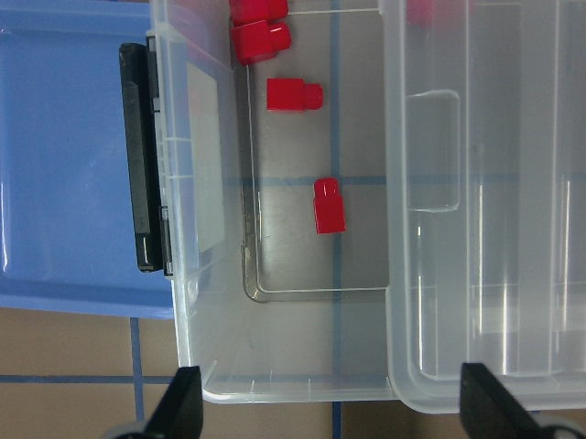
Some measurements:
The red block seen at (328, 201) width (cm)? 2.9 cm
I'd like the distance from the camera to the blue tray. Give it in cm. 49.2 cm
how long is the thing, the red block seen at (328, 201)
Give it in cm. 5.7 cm
